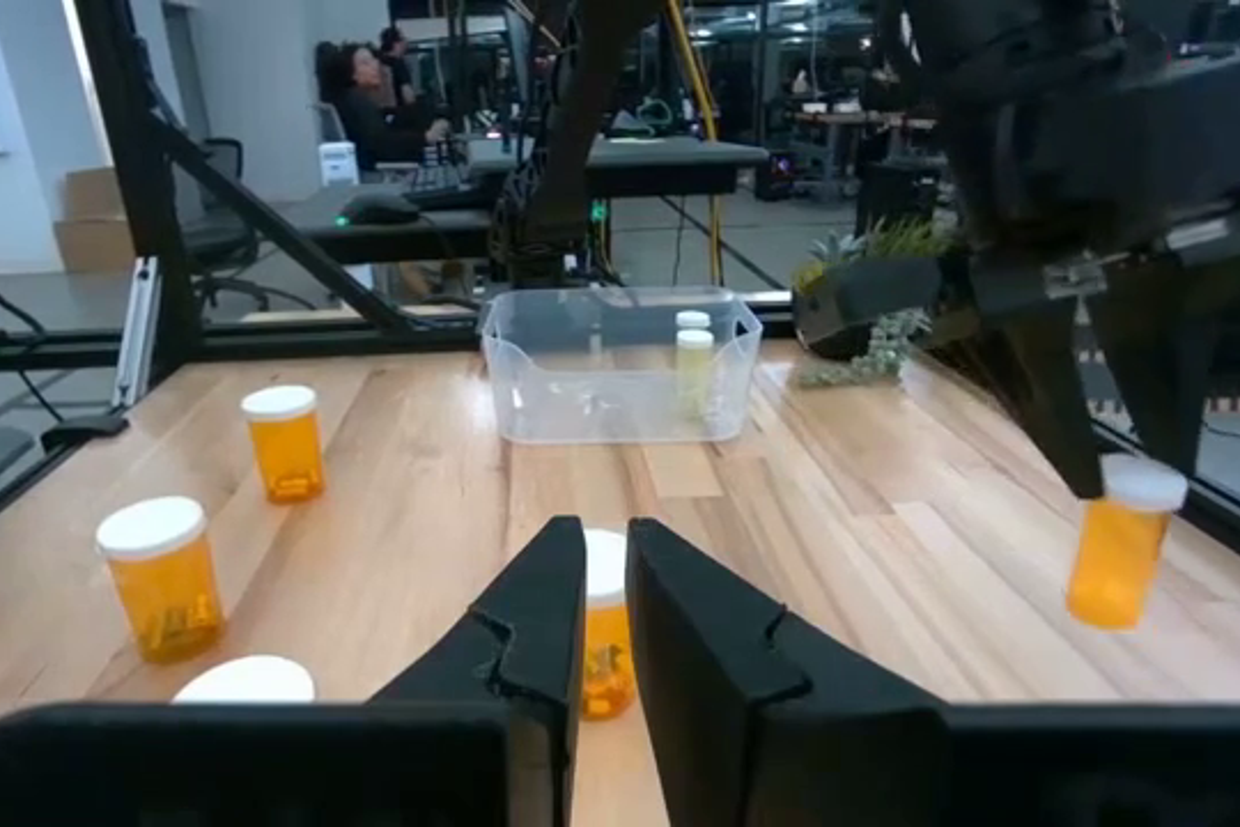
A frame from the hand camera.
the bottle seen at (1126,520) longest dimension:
6 centimetres
